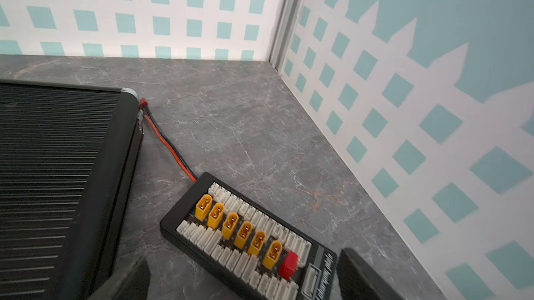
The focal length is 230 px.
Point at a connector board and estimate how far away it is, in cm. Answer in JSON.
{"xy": [250, 246], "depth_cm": 18.4}
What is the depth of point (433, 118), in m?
0.247
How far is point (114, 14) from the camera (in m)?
0.380
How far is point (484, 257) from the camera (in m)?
0.217
